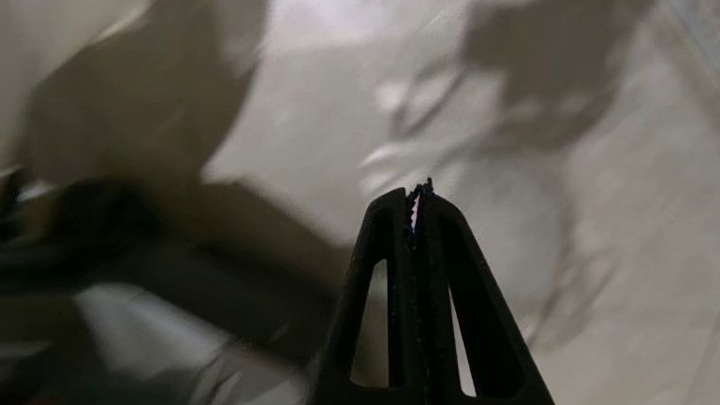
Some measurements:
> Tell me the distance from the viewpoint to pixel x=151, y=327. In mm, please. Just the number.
469
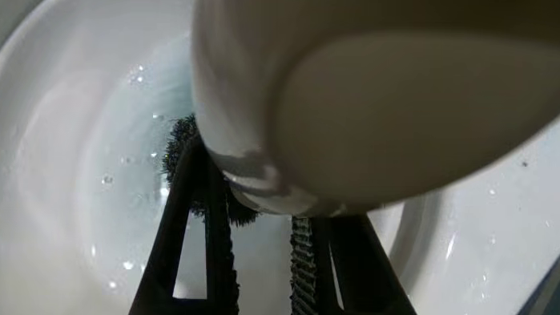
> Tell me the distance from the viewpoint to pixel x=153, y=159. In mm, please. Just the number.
421
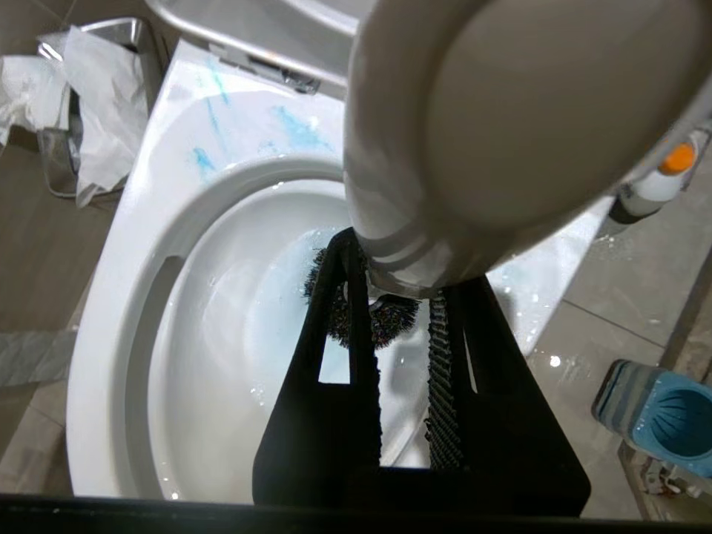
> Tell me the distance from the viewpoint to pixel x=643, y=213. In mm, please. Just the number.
597
